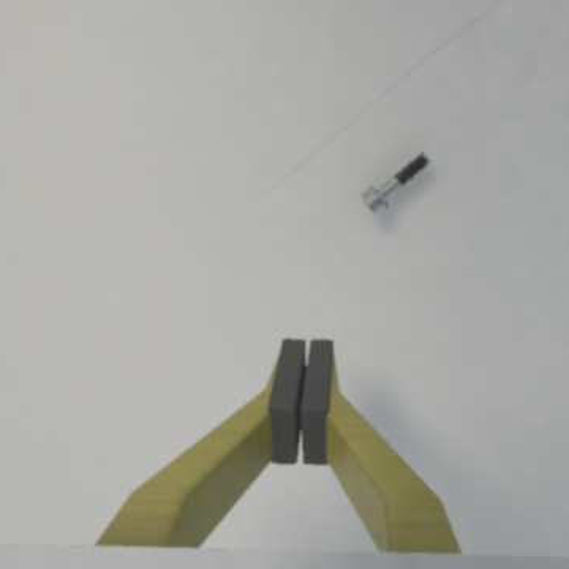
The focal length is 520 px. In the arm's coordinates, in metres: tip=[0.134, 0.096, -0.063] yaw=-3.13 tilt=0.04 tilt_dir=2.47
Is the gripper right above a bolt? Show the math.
Bolt: pixel (392, 185)
Going straight down, the gripper lands at: (313, 294)
Error right in the picture ≈ 0.020 m
Error up in the picture ≈ 0.037 m
Picture right, in the arm's axes = (cos(yaw), sin(yaw)) = (cos(-3.13), sin(-3.13)) = (-1.000, -0.012)
Picture up, in the arm's axes = (-sin(yaw), cos(yaw)) = (0.012, -1.000)
Move = error right × picture right + error up × picture up = 0.020 × (-1.000, -0.012) + 0.037 × (0.012, -1.000) = (-0.020, -0.037) m
Target = tip + move = (0.134, 0.096) + (-0.020, -0.037) = (0.114, 0.059) m
Distance to move = √((-0.020)² + (-0.037)²) = 0.042 m
Lined up (within 0.02 m)? 0.042 ≥ 0.02, so no
